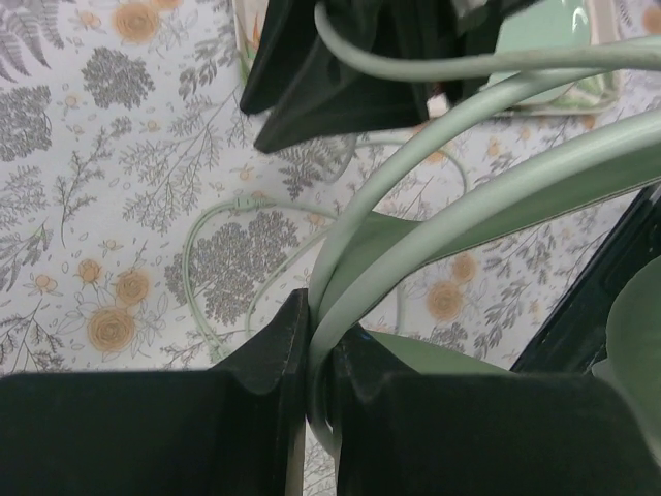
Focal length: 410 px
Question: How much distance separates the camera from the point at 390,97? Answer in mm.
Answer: The point at 390,97 sits about 167 mm away.

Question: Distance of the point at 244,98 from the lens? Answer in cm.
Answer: I'd say 19.2 cm.

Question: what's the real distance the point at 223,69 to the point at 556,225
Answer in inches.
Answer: I'd say 15.9 in.

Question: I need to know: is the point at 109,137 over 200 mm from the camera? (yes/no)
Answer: yes

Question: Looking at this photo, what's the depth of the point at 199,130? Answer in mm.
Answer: Roughly 388 mm from the viewpoint.

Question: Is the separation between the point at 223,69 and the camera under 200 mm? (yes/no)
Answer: no

